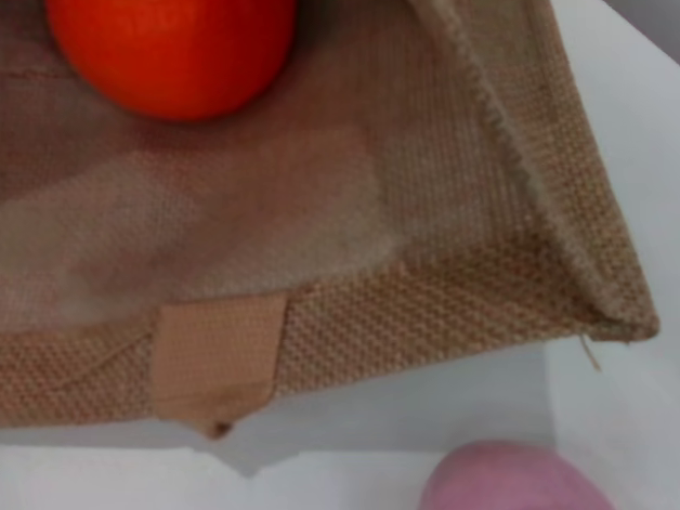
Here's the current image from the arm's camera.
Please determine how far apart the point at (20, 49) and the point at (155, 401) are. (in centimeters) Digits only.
14.6
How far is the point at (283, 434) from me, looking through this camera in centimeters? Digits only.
20.7
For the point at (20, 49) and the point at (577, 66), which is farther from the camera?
point at (577, 66)
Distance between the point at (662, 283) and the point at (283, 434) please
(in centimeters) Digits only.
14.8
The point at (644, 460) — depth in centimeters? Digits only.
21.5
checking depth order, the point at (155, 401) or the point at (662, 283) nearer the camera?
point at (155, 401)
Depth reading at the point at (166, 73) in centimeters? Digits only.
20.0
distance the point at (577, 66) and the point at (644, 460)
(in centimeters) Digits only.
16.0
